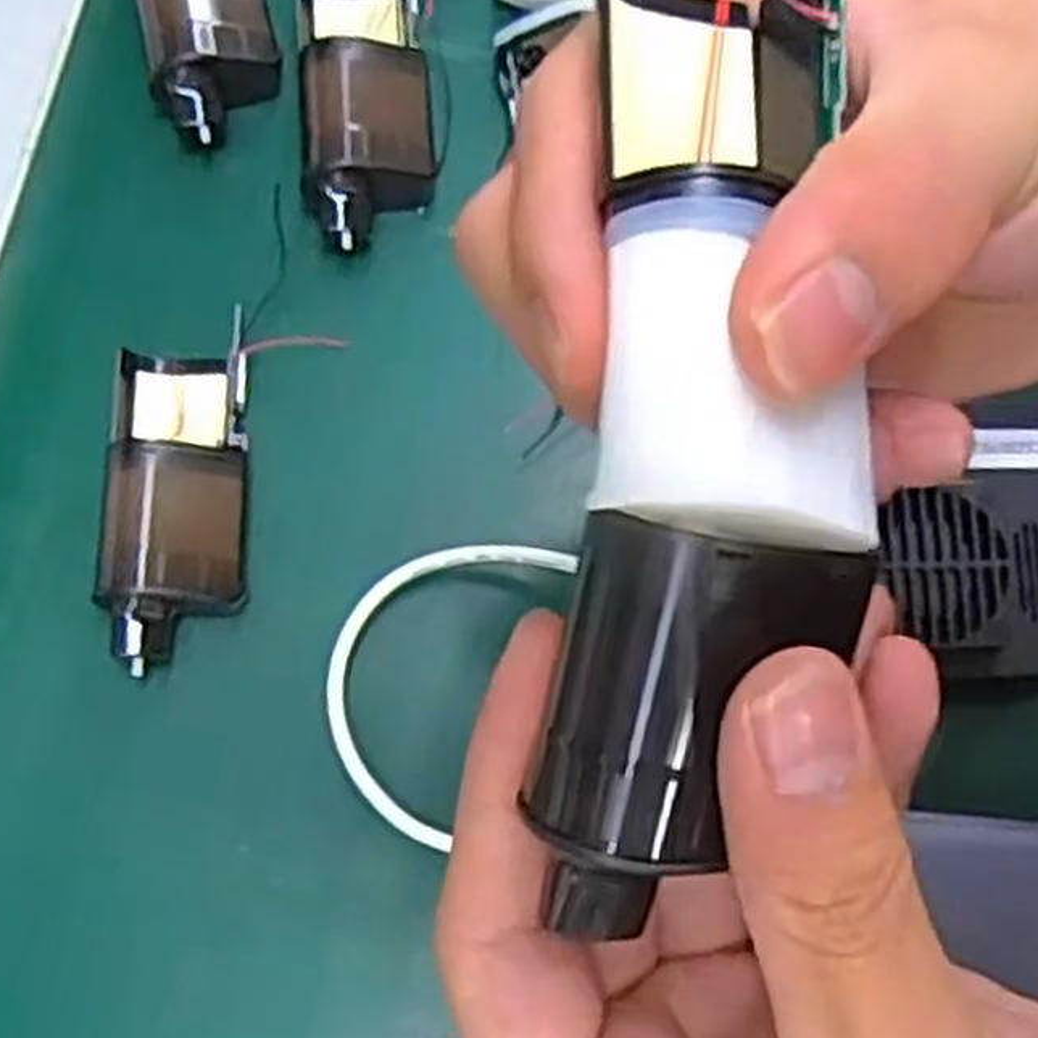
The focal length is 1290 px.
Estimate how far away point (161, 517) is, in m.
0.335
